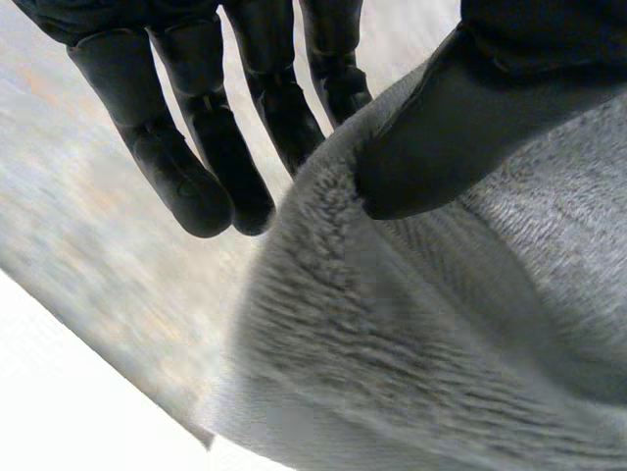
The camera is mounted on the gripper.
Taking depth into account, what's the distance between the spot at <81, 81> and the spot at <121, 360>?
=> 16.8in
depth of the spot at <72, 159>
=> 21.9in
Tell me the distance from the camera to the spot at <87, 441>.
=> 24.1in
How much distance separates the camera from the spot at <121, 360>?
=> 24.3in
What depth does the camera see the spot at <81, 81> at?
=> 21.4in
The spot at <19, 319> — depth?
=> 22.3in
Are the camera and the spot at <172, 267> less than 54in apart? Reply YES or NO.
=> YES
